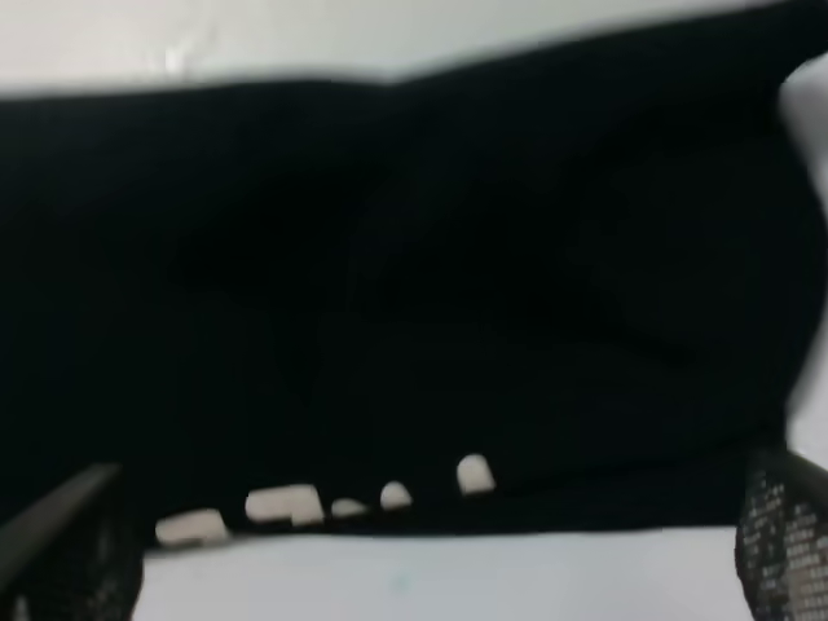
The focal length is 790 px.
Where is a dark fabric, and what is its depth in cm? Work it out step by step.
Location: (541, 261)
Endpoints: (409, 82), (421, 530)
Span in pixels = sqrt((421 - 409)^2 + (530 - 82)^2) = 448 px
Physical span: about 20.1 cm
Depth = focal length * physical span / span in pixels = 790 * 20.1 / 448 = 35.4 cm
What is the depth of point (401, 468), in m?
0.35
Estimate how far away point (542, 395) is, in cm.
34.8
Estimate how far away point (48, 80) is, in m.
0.38
